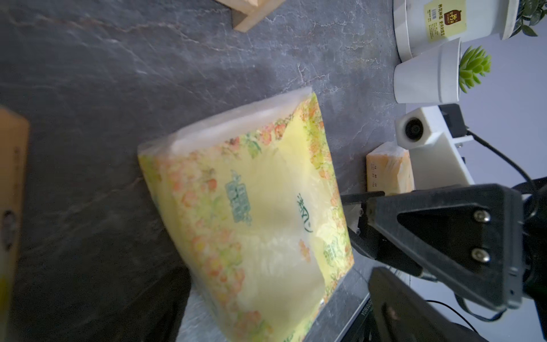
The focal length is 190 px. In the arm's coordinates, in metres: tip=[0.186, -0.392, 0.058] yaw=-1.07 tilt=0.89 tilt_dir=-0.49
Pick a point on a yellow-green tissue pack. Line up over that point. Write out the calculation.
Yellow-green tissue pack: pixel (240, 177)
Where the gripper would land: (276, 277)
Error right in the picture ≈ -0.021 m
Error up in the picture ≈ 0.048 m
Picture right, in the arm's axes = (cos(yaw), sin(yaw)) = (cos(-1.07), sin(-1.07)) = (0.480, -0.877)
Picture up, in the arm's axes = (-sin(yaw), cos(yaw)) = (0.877, 0.480)
Move = error right × picture right + error up × picture up = -0.021 × (0.480, -0.877) + 0.048 × (0.877, 0.480) = (0.032, 0.041) m
Target = tip + move = (0.186, -0.392) + (0.032, 0.041) = (0.218, -0.351) m
Distance to move = √(0.032² + 0.041²) = 0.052 m
Lined up before moving (within 0.02 m)? 0.052 ≥ 0.02, so no
